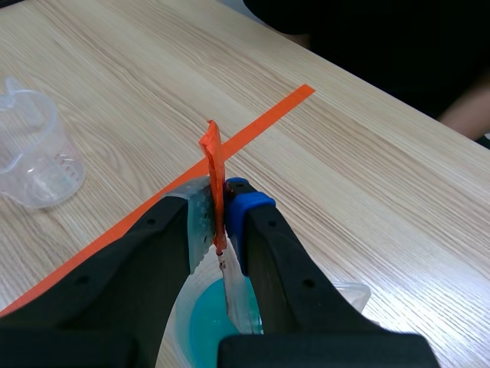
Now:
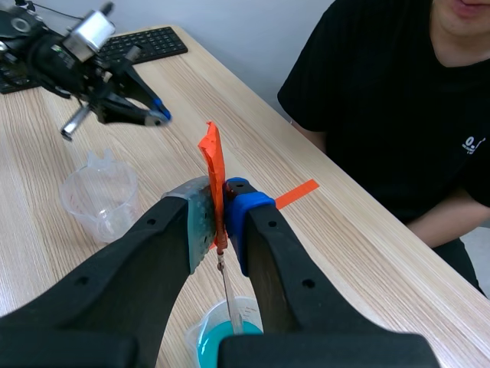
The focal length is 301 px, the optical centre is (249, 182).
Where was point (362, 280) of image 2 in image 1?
[394, 194]
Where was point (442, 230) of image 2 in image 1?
[469, 127]
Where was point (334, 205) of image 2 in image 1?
[340, 110]
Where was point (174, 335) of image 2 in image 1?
hidden
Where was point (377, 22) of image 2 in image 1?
out of view
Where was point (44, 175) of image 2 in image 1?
out of view
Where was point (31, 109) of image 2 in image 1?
out of view
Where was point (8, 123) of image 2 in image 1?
out of view
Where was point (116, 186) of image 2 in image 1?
[40, 131]
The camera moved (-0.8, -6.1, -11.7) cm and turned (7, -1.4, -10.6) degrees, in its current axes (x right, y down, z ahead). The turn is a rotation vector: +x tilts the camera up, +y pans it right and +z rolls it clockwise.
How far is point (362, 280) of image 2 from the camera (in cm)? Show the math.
Same point in image 1: (394, 194)
Lens distortion: small
With the camera's turn undone = (394, 194) rotated by (-7, 1.4, 10.6) degrees = (398, 260)
Parallax in x = 398 - 362 = 36 px
Pixels from centre = 398 - 249 = 149 px
Depth = (focal length * move right - pixels from centre * move ahead) / parallax = (301 * (-0.8) - 149 * (-11.7)) / 36 = (-240.8 - (-1743.3)) / 36 = 1502.5 / 36 = 41.7 cm
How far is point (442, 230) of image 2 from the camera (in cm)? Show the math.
Same point in image 1: (469, 127)
Lens distortion: small
With the camera's turn undone = (469, 127) rotated by (-7, 1.4, 10.6) degrees = (482, 206)
Parallax in x = 482 - 442 = 40 px
Pixels from centre = 482 - 249 = 233 px
Depth = (focal length * move right - pixels from centre * move ahead) / parallax = (301 * (-0.8) - 233 * (-11.7)) / 40 = (-240.8 - (-2726.1)) / 40 = 2485.3 / 40 = 62.1 cm
